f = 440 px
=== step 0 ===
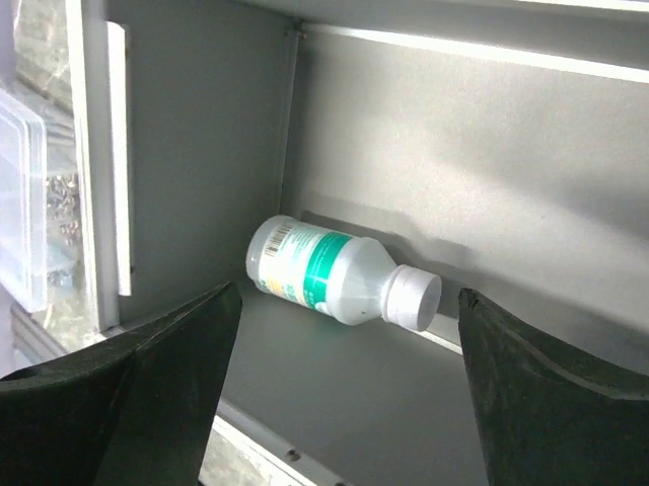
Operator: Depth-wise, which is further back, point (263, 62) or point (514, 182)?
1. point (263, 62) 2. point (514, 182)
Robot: 1
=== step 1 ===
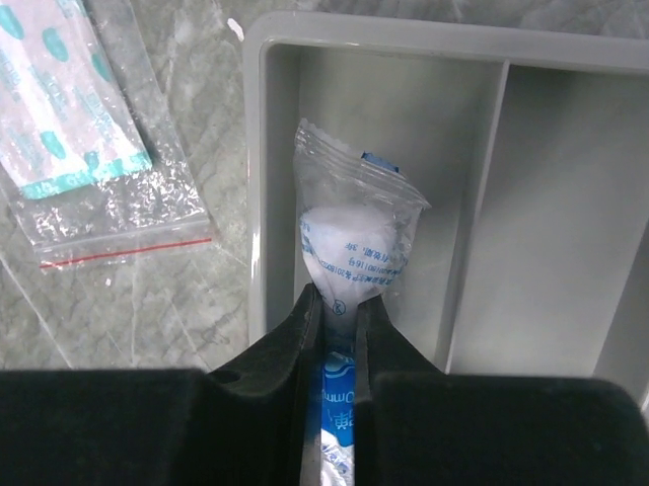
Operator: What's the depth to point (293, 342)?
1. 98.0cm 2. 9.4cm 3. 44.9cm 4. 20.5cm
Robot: 2
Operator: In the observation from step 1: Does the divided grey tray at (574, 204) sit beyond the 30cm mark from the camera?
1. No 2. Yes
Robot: 1
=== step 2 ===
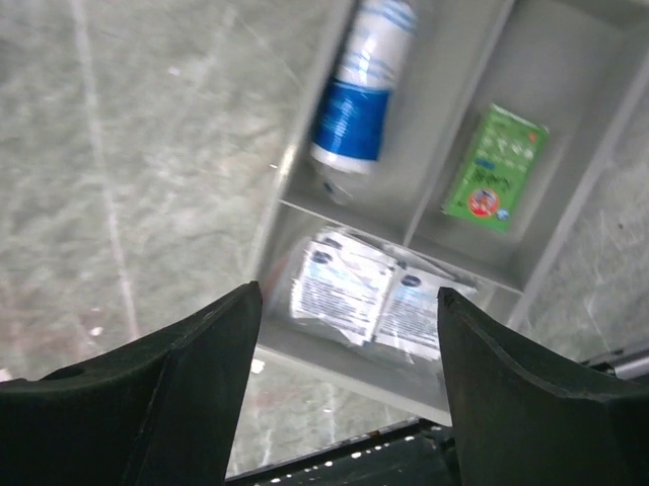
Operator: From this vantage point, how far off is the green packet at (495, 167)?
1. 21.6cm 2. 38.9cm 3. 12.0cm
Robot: 1
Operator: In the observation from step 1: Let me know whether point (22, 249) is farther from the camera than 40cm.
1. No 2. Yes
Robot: 1
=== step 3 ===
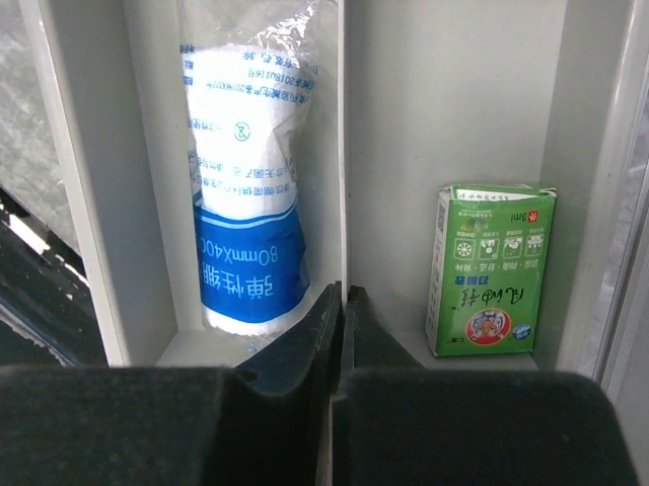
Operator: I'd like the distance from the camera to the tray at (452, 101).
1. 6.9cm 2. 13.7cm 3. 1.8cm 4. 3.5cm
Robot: 2
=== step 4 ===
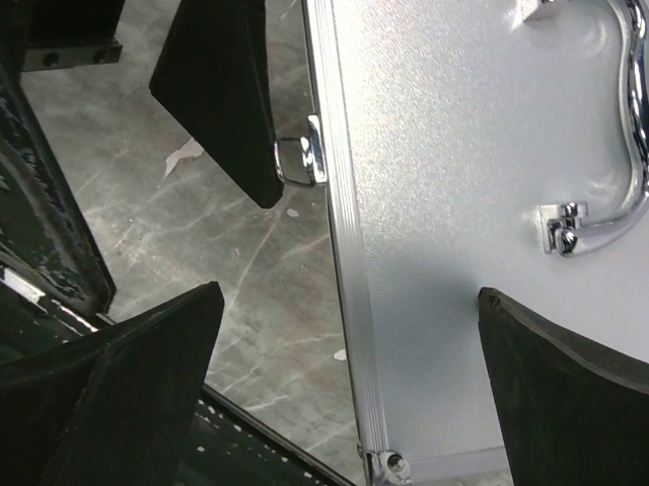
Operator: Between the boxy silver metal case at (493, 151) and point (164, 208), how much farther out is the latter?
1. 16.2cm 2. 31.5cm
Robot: 1
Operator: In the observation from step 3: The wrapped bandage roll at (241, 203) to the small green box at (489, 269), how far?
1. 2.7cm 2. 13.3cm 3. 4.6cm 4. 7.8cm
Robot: 4
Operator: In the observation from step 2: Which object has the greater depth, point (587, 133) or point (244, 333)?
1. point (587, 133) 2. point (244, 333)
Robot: 1
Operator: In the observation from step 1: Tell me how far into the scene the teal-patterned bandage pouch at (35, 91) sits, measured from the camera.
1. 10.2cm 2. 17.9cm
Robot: 2
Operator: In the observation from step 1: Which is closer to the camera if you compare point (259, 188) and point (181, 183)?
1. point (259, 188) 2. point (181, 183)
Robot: 1
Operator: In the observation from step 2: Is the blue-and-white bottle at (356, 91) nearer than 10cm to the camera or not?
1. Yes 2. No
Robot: 2
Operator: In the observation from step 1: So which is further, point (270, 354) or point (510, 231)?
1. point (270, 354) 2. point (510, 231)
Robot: 2
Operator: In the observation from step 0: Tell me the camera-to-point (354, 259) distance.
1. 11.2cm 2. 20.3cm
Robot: 2
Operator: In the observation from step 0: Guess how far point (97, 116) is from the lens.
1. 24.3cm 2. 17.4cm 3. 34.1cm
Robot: 2
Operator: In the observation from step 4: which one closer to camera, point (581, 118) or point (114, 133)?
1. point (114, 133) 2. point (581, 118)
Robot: 2
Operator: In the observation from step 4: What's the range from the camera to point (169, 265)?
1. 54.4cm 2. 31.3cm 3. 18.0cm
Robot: 2
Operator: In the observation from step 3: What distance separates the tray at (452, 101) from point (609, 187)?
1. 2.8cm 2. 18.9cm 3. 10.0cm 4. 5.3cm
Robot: 4
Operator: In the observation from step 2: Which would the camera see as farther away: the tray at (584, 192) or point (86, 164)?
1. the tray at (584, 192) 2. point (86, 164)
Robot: 2
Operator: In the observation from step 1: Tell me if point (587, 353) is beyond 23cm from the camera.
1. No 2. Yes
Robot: 1
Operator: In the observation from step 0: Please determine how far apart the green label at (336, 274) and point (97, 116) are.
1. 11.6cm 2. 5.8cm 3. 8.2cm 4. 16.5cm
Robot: 1
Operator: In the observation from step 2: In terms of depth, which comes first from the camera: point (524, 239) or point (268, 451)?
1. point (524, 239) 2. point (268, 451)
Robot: 1
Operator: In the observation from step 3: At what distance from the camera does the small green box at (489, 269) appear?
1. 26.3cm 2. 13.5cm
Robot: 2
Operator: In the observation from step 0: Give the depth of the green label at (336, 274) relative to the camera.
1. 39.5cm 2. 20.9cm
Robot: 2
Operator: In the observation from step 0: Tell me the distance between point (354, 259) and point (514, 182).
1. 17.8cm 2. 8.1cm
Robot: 2
